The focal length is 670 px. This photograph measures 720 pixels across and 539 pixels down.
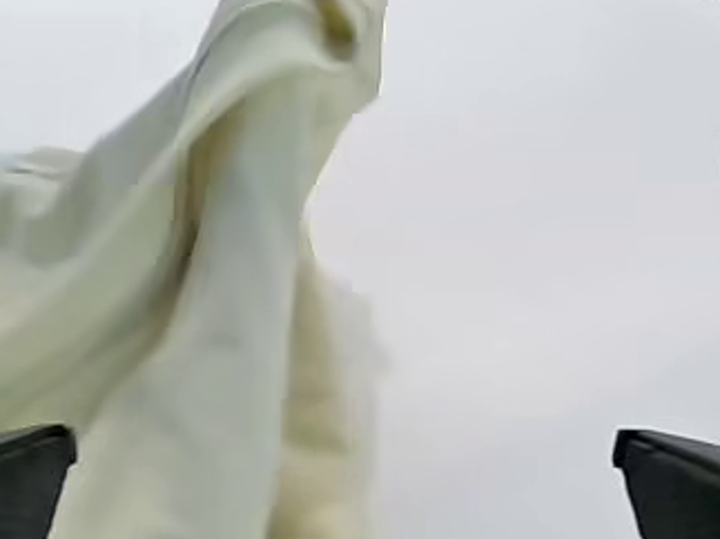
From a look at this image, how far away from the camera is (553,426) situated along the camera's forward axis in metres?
0.25

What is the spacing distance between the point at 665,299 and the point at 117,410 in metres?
0.24

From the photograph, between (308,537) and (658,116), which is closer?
(308,537)

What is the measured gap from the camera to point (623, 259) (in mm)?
334

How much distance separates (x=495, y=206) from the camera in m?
0.36

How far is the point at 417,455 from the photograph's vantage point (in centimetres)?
23.5

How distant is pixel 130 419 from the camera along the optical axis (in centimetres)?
19.0

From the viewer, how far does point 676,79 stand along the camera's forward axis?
0.49 metres

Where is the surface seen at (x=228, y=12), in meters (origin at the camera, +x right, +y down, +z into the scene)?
(-0.035, -0.067, 0.198)

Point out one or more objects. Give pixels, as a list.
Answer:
- raised cloth (197, 277)

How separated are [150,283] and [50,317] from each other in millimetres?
34

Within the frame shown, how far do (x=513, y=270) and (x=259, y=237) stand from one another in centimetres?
16.8

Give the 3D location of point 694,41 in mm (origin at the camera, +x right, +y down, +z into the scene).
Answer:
(241, -160, 534)

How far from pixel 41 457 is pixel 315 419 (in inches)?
6.19

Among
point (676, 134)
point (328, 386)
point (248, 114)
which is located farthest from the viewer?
point (676, 134)

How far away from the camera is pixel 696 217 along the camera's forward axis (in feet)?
1.21

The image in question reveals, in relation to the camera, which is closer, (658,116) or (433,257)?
(433,257)

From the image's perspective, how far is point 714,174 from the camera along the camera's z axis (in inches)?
15.75
